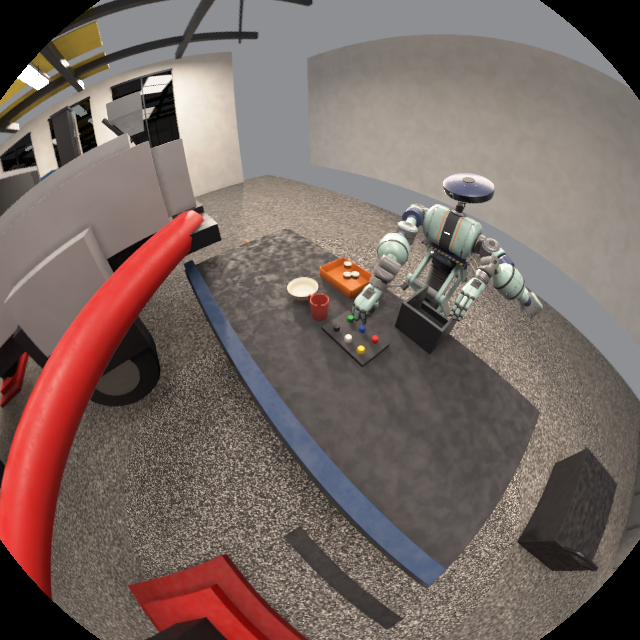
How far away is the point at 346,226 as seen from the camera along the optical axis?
3.438 metres

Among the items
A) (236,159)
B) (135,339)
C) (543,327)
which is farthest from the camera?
(236,159)

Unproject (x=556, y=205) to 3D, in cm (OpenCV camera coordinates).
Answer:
(469.9, -227.5, 250.3)

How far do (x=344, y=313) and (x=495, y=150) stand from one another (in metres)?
5.453

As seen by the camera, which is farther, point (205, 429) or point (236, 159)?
point (236, 159)

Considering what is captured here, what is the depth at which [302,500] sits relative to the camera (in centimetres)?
108.6

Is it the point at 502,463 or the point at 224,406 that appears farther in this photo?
the point at 224,406

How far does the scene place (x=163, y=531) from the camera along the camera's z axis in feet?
2.665

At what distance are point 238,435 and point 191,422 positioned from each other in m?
0.386

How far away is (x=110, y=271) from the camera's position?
83.2cm

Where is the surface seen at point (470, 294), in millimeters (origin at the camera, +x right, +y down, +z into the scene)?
(511, -87, 678)

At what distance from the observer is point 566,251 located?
8.941 feet

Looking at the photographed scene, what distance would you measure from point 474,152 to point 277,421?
5997mm

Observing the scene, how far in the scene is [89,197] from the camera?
0.577 metres

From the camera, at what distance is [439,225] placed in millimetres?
1023

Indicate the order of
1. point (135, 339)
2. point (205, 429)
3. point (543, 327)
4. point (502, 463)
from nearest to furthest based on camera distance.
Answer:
point (502, 463) → point (135, 339) → point (205, 429) → point (543, 327)

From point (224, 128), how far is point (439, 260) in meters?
6.979

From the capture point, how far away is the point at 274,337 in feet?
2.804

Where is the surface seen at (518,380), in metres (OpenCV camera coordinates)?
(1.805, 0.550, 1.537)

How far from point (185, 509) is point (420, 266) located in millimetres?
2100

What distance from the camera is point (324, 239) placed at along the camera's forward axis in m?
3.125

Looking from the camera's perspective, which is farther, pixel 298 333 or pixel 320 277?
pixel 320 277

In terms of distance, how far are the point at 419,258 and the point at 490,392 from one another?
2.506 metres
